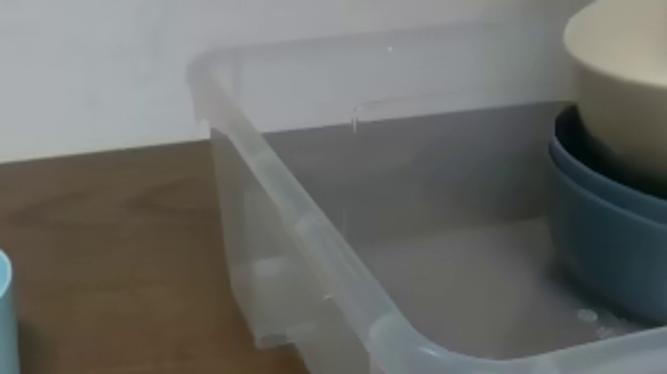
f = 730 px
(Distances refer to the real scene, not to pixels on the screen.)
Input: how far apart the spot at pixel 639,341 and the spot at pixel 453,236
Output: 297 mm
Input: The spot at pixel 45,303 is less than 200 mm from camera, true? Return a boolean.
Output: False
Input: In terms of distance from the camera, by what margin does the spot at pixel 247,305 exceed the spot at pixel 639,341?
Output: 205 mm
Input: What's the camera's distance to the spot at pixel 361,86?
Output: 417 mm
Input: Tell me how far into the scene the spot at pixel 540,23 sits, measured from the camera.
Output: 449 mm
Input: What's the distance to the spot at pixel 247,92 from the camera position?
Output: 391 mm
Input: Depth estimate for the spot at pixel 453,236, please.
Output: 483 mm
